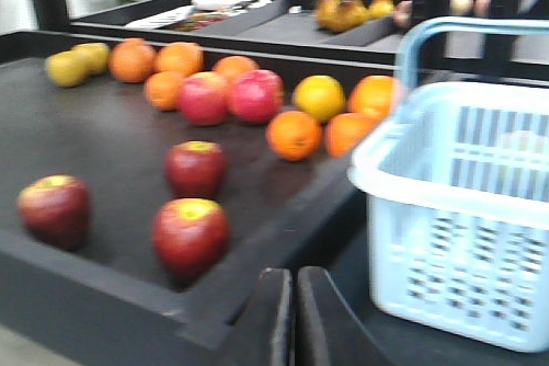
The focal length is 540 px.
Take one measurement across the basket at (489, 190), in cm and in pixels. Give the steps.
Physical size ≈ 26.9 cm
Opposite edges: (479, 340), (501, 20)
Size in the image = sqrt((501 - 479)^2 + (340 - 20)^2) = 321 px
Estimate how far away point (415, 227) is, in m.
0.44
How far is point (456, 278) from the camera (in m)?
0.45
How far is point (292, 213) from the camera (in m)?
0.55
